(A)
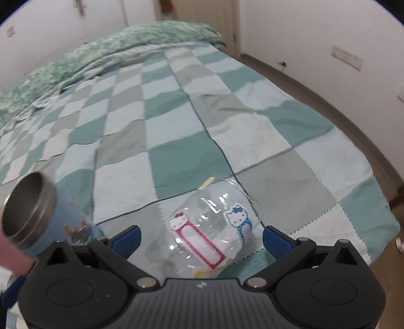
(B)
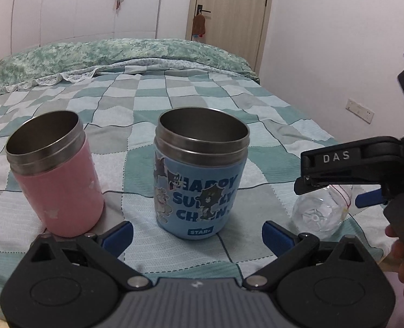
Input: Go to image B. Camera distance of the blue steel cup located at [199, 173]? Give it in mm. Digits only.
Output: 141
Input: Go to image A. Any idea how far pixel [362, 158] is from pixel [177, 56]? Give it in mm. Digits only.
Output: 651
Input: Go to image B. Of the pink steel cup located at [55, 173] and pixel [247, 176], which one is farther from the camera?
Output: pixel [247, 176]
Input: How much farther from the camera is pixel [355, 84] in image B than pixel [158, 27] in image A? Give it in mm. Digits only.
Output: 375
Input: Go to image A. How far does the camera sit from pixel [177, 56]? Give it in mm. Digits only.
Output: 569
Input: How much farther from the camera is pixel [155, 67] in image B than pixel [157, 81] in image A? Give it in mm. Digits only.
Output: 334
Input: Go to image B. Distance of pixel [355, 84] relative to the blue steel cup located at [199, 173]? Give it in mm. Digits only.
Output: 1541
